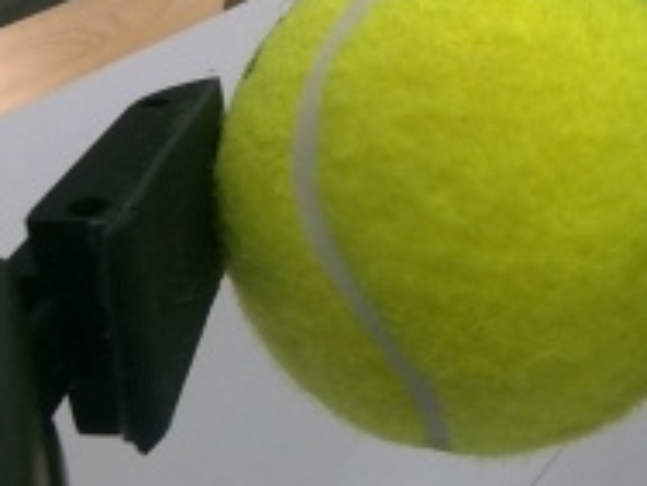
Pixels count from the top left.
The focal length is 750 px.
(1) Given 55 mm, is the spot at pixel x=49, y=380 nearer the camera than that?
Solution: no
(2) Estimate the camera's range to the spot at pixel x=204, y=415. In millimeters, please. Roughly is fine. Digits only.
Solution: 277
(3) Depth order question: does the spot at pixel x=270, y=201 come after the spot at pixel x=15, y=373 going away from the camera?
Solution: yes
